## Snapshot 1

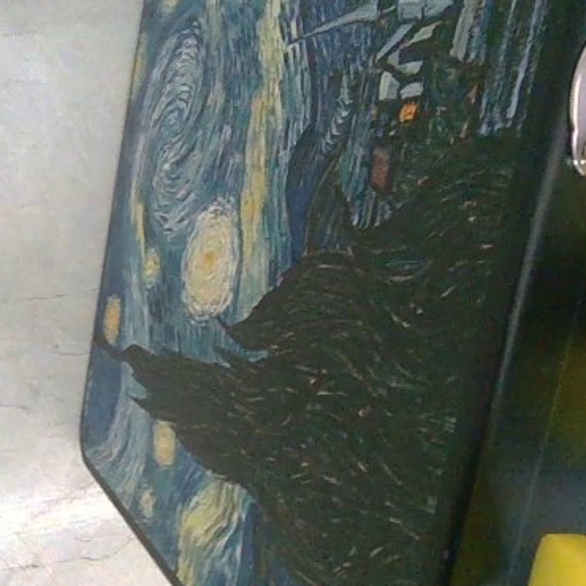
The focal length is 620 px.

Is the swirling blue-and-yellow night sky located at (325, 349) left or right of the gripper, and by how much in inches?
0.6 right

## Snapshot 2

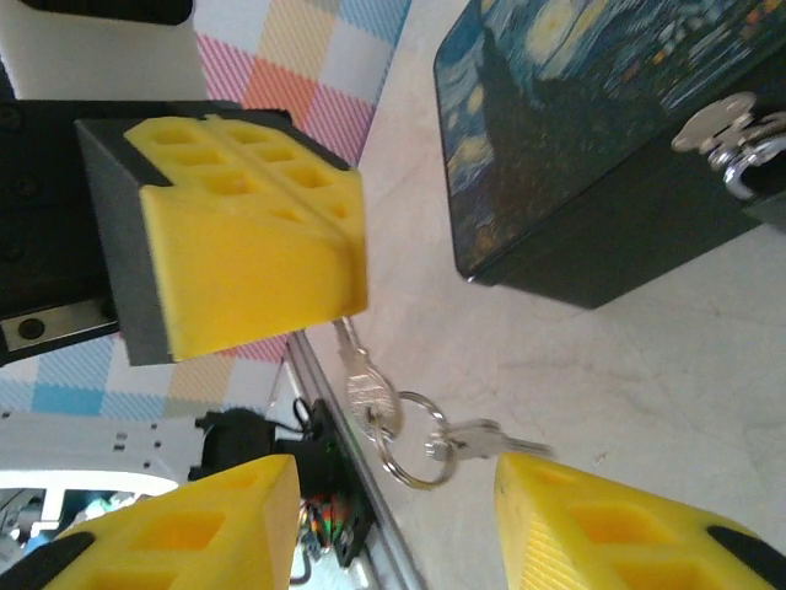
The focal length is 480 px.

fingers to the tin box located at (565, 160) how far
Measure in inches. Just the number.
5.8

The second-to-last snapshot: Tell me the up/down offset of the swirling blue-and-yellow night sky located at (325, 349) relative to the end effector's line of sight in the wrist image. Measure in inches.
0.7 up

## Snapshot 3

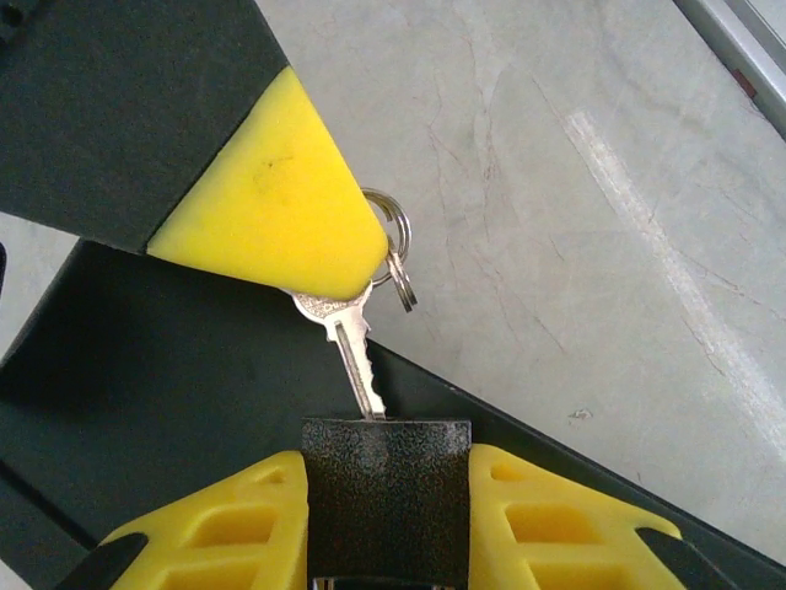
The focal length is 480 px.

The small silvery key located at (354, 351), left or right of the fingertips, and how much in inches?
0.3 left

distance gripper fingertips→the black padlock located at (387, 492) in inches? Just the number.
0.4

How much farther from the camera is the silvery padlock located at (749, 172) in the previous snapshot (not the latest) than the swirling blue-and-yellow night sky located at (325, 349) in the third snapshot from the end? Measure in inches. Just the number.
1.8

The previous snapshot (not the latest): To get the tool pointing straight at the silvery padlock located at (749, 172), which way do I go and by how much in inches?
4.8 right, 1.5 up

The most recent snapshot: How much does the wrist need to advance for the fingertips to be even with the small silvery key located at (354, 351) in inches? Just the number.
0.6

